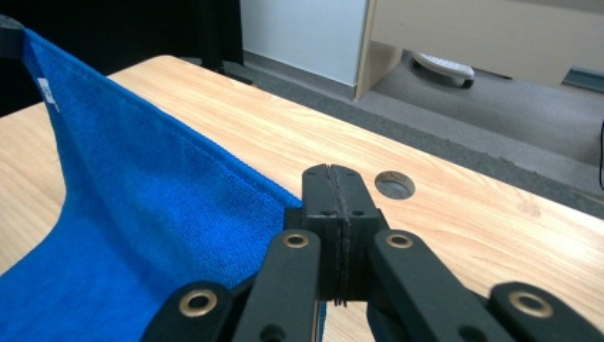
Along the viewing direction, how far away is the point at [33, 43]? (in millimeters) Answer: 215 mm.
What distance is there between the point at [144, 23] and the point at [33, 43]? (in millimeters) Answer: 1523 mm.
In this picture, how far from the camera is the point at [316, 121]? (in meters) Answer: 0.480 m.
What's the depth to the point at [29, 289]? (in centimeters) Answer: 27.4 cm.
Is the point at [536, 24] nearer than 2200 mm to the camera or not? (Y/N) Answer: Y.
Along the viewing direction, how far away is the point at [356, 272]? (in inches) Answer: 3.0 in.
